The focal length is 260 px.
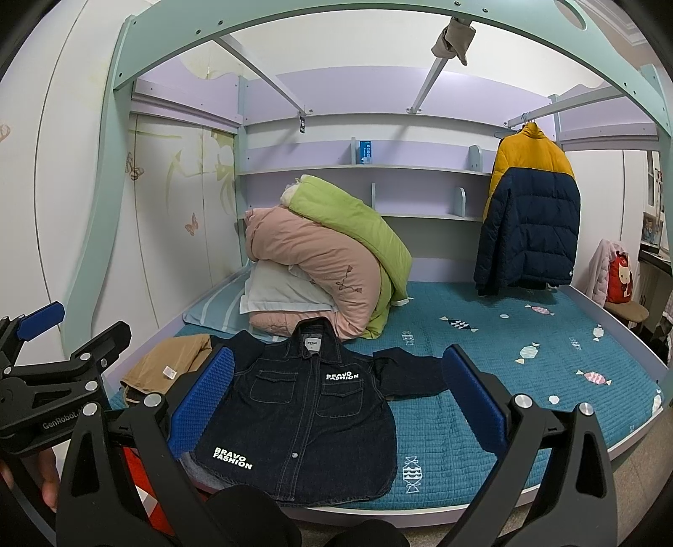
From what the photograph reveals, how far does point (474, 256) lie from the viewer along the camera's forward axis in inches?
47.78

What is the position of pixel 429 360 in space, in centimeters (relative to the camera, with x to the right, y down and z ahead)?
(26.8, 24.4, 67.5)

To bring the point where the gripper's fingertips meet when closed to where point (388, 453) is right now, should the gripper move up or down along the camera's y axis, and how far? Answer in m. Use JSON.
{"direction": "down", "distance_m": 0.312}

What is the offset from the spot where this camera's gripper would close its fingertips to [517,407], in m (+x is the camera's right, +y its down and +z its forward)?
(0.059, 0.007, -0.068)

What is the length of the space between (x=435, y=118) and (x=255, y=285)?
3.549ft

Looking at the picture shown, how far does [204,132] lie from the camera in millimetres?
884

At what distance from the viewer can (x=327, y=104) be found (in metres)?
1.046

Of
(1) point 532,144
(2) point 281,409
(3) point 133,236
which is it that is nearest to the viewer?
(2) point 281,409

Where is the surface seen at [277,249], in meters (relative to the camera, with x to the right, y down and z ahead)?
(-0.182, -0.078, 0.842)

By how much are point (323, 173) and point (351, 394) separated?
0.953 metres

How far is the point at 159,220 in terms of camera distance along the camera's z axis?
72.5 centimetres

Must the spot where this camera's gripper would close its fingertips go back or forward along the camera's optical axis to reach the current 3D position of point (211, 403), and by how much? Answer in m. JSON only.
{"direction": "back", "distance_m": 0.042}

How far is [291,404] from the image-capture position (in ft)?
1.787

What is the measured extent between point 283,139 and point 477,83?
1023 millimetres

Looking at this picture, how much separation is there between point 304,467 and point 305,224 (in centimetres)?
67.9

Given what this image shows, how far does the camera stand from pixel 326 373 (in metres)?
0.655

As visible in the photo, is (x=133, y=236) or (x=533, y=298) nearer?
(x=133, y=236)

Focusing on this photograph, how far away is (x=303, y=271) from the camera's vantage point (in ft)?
2.865

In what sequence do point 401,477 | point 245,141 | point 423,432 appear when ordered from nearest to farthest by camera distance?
point 401,477 → point 423,432 → point 245,141

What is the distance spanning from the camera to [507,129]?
949mm

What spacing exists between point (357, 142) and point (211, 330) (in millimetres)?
978

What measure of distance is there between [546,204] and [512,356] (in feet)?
2.009

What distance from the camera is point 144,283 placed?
2.216 feet

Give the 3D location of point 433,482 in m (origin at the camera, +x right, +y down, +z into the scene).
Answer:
(0.182, 0.382, 0.339)

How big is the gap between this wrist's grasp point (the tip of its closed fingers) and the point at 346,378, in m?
0.554

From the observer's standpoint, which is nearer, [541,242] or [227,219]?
[541,242]

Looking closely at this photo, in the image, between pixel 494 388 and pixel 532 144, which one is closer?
pixel 494 388
